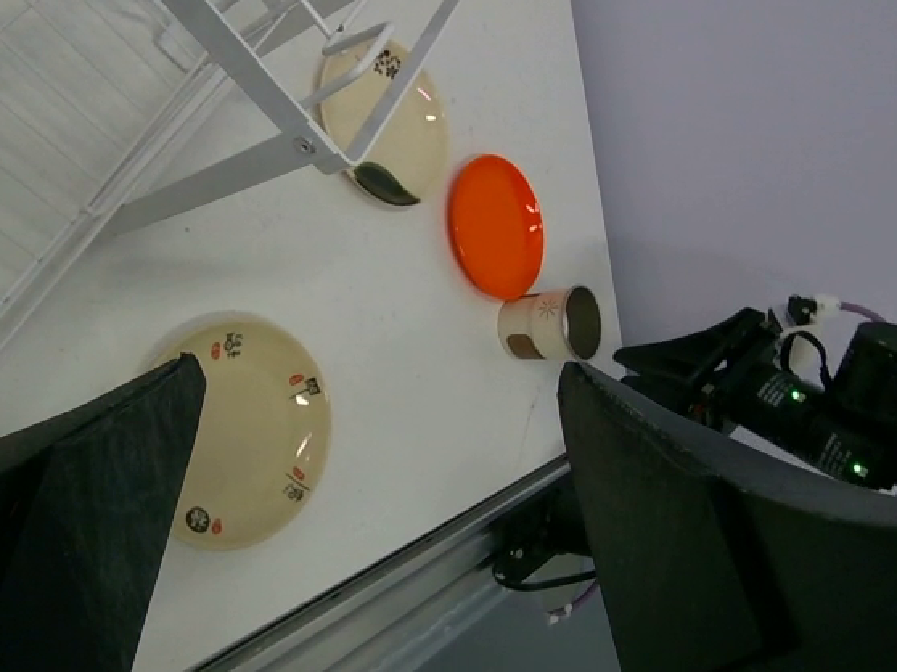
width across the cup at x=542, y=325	7 cm
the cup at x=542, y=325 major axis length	10 cm
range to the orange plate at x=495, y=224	67 cm
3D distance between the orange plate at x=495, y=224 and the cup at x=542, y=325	12 cm
